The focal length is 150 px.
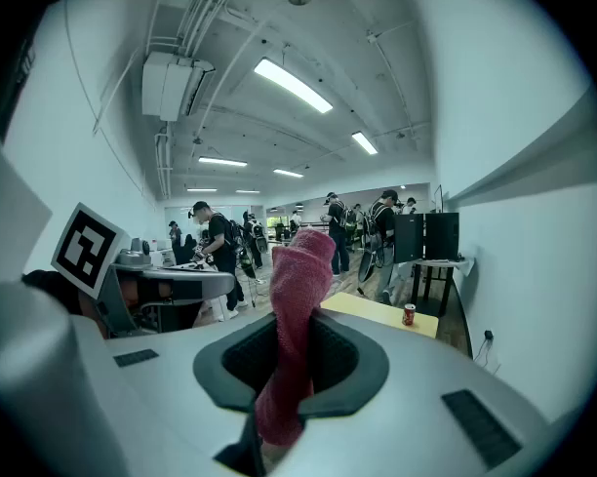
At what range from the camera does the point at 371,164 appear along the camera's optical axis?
4.359 metres

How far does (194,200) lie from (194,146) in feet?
12.034

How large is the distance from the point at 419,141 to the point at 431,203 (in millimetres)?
1768

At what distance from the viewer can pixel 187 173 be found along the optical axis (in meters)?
4.940

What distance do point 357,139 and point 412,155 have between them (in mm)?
2347

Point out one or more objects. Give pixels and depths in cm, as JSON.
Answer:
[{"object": "small red can", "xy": [409, 314], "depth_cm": 53.7}, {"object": "red cloth", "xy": [296, 320], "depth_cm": 8.9}]

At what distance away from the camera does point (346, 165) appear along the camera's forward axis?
194.40 inches

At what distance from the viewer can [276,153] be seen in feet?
14.769

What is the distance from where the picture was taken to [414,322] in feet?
1.786

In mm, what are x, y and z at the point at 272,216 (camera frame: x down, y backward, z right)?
(-869, -5613, -1001)

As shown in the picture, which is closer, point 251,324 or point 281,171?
point 251,324

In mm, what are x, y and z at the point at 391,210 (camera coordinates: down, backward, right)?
(-341, -1622, 1141)

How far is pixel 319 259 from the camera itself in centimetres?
10.1

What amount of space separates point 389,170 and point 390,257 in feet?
12.406

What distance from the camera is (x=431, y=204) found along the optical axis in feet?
11.198

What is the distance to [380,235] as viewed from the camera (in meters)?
1.693

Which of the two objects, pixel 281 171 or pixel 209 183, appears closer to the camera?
pixel 281 171

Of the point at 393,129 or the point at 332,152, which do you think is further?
the point at 332,152
